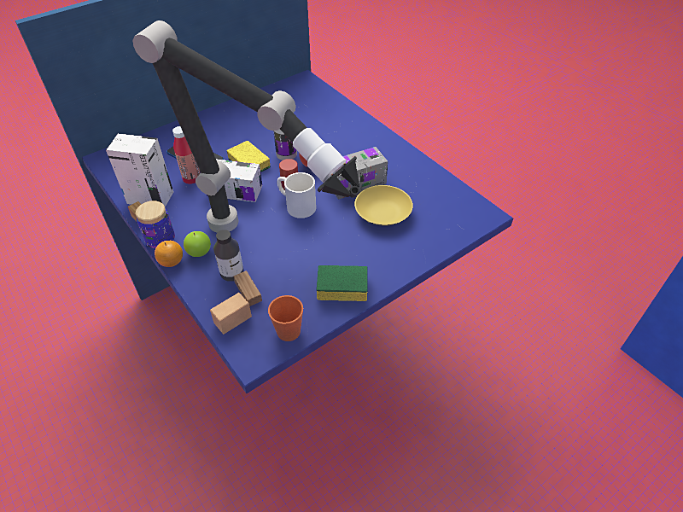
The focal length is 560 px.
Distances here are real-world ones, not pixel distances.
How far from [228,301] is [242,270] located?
11.8 cm

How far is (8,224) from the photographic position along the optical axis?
2273 mm

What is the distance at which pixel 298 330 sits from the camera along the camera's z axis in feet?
3.661

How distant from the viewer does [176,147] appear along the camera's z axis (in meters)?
1.377

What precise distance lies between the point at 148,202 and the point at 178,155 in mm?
181

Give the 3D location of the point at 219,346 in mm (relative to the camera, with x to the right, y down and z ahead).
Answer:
(-245, 183, 1123)

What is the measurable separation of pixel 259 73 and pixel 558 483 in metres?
1.491

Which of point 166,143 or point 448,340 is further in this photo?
point 448,340

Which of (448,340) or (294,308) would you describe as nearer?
(294,308)

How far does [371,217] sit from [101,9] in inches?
32.21

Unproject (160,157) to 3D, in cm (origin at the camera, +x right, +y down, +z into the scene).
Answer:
(-43.4, -23.7, 134.0)

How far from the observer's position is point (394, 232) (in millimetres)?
1334

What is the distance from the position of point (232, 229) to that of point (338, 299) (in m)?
0.331

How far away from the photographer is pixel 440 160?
2.533 metres

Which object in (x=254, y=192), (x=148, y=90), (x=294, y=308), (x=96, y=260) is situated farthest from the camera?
(x=96, y=260)

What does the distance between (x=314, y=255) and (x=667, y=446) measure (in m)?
1.213

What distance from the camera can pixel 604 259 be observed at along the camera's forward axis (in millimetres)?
2124

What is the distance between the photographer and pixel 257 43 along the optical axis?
165.8 centimetres

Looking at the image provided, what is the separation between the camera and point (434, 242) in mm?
1311

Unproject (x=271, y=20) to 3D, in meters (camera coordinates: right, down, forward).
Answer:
(-0.207, -0.694, 1.639)

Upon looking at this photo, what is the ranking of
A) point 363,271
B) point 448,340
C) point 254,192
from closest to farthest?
point 363,271
point 254,192
point 448,340

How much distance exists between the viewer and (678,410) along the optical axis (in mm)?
1711

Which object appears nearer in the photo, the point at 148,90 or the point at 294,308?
the point at 294,308
